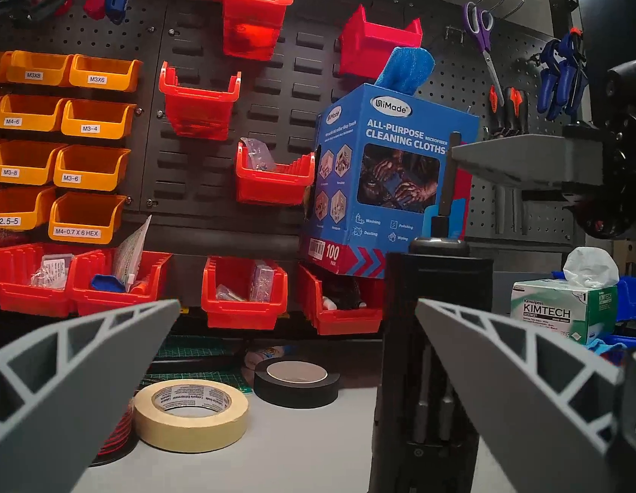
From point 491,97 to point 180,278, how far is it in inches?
27.51

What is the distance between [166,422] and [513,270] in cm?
74.7

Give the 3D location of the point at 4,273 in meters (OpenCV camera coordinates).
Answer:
(-0.374, 0.040, 0.385)

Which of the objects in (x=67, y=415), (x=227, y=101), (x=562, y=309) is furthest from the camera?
(x=562, y=309)

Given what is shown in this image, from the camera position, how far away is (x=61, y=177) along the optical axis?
47.0 centimetres

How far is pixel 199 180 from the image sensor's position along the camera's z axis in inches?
23.56

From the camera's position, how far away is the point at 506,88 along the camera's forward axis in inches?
29.08

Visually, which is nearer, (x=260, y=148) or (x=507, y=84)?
(x=260, y=148)

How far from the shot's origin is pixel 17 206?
1.571 ft

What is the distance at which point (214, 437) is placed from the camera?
1.081ft

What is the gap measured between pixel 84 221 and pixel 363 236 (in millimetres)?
424

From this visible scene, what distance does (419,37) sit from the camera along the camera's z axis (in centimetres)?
54.6

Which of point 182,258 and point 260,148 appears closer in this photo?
point 260,148

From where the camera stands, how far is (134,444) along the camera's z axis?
0.312 meters

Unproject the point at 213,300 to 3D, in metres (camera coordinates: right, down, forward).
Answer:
(-0.126, 0.068, 0.449)

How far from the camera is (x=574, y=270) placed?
0.537 meters

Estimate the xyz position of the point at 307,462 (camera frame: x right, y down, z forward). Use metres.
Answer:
(-0.008, 0.195, 0.331)

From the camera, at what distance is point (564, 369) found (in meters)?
0.073

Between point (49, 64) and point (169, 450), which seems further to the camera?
point (49, 64)

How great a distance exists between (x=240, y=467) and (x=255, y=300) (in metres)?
0.219

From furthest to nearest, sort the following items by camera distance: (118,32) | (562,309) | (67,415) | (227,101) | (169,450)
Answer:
(118,32) → (562,309) → (227,101) → (169,450) → (67,415)

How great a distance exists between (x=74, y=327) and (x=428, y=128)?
46.8 centimetres

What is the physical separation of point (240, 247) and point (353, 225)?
0.254 m
